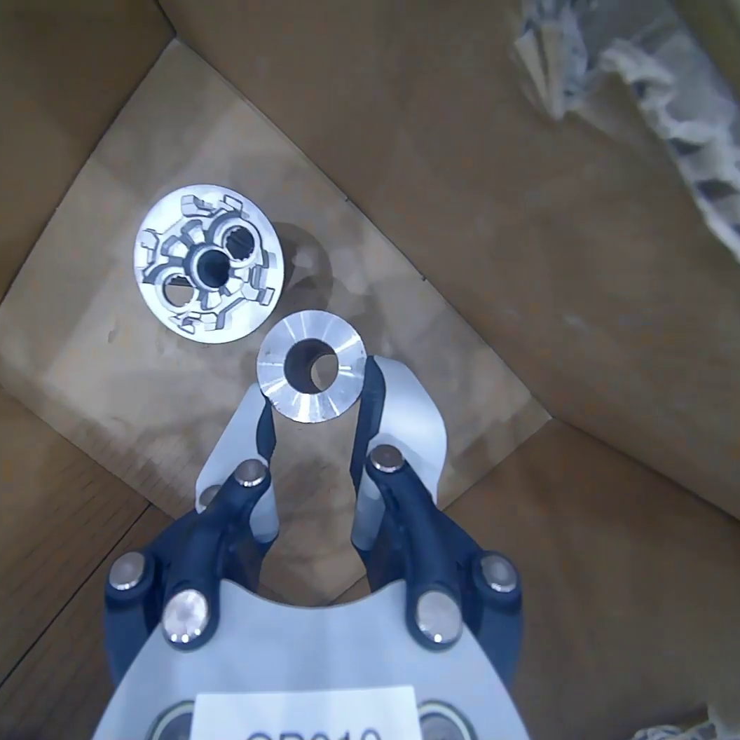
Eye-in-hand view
Prompt: Width across the slotted metal disc, please.
[A] 11.1 centimetres [B] 21.6 centimetres [C] 5.7 centimetres
Response: [C]

Prompt: What's the distance from my viewpoint to the slotted metal disc?
[A] 27.8 centimetres [B] 122.7 centimetres [C] 13.2 centimetres [D] 58.4 centimetres
Response: [C]

